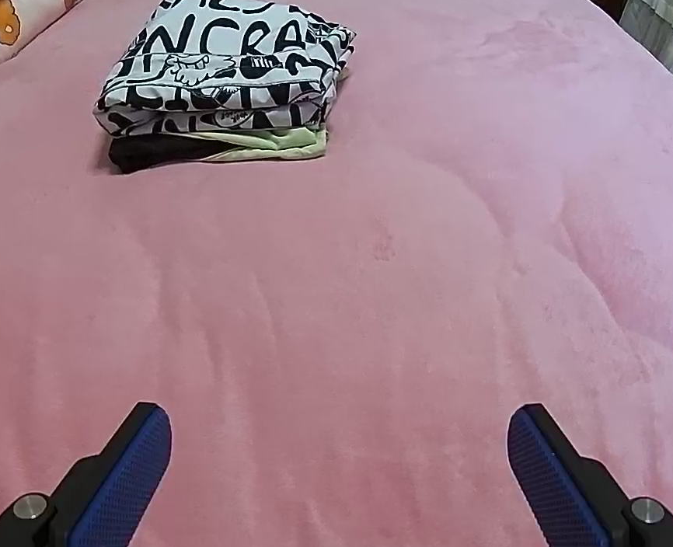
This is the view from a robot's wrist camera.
Q1. Is the camera closer to the spot at x=489, y=400 than to the spot at x=235, y=293? Reply YES or NO.
A1. YES

Q2. Which one is more in the foreground, the spot at x=650, y=392 or the spot at x=185, y=192? Tell me briefly.
A2. Closer: the spot at x=650, y=392

Q3. If you measured from the camera, would the spot at x=410, y=230 or the spot at x=561, y=377 be closer? Tell me briefly.
A3. The spot at x=561, y=377 is nearer.

Q4. Q: distance between the spot at x=489, y=400 and the spot at x=47, y=132? Tell me briefly.
A4. roughly 68.7 centimeters

Q5. Estimate depth: the spot at x=47, y=132. Tell me briefly.
A5. 60.5 centimeters.

Q6. What's the as-the-crow-flies distance from the spot at x=561, y=377 to the spot at x=185, y=192? Tell me briefly.
A6. Best guess: 43.5 centimeters.

Q7. Please estimate how far the spot at x=650, y=392 lies from the spot at x=235, y=293. Tell me briefly.
A7. 40.0 centimeters or so.

